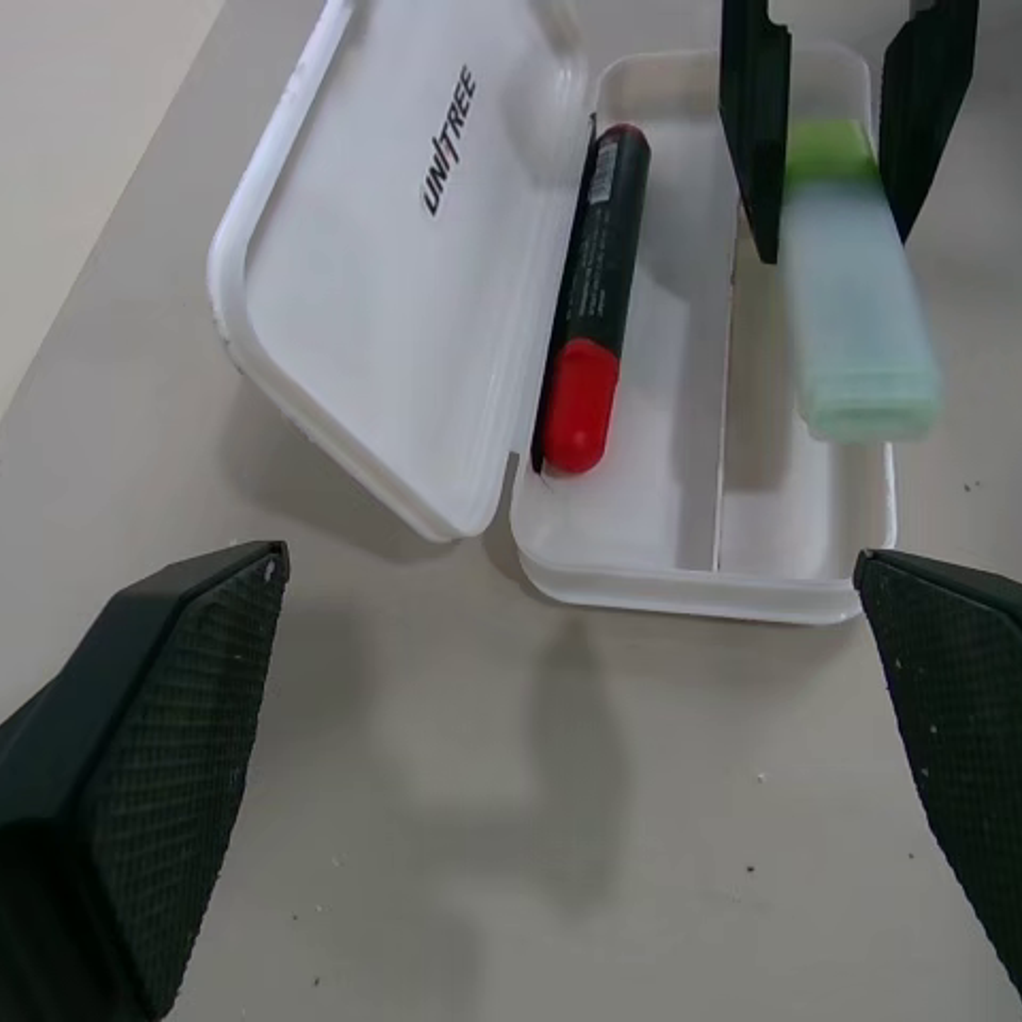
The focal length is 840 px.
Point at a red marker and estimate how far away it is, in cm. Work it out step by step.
Location: (588, 297)
Edges: (568, 293), (627, 304)
Size in the image = √((627 - 568)² + (304 - 293)²) = 60 px
Actual size ≈ 1.6 cm
Distance = focal length · actual size / size in the image = 840 · 1.6 / 60 = 22.4 cm
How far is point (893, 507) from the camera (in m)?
0.18
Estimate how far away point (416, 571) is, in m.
0.21
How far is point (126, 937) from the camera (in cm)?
6.2
